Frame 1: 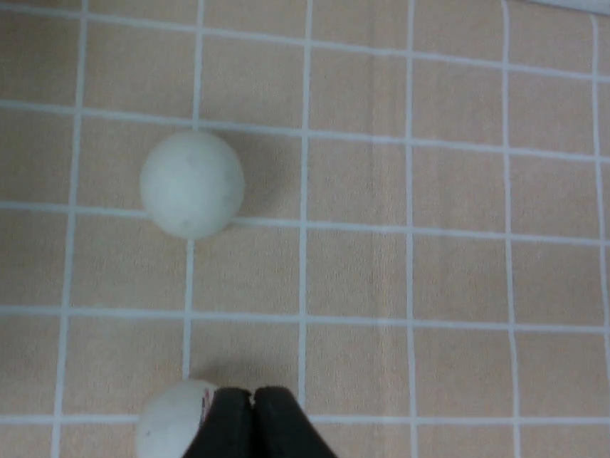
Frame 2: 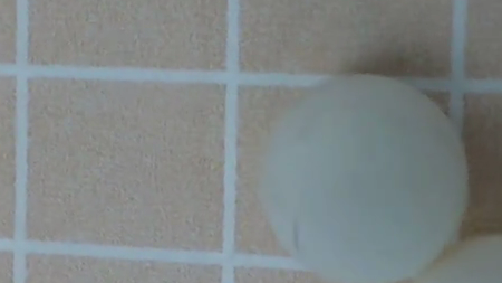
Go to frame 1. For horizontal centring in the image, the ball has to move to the right.
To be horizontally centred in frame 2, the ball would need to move left.
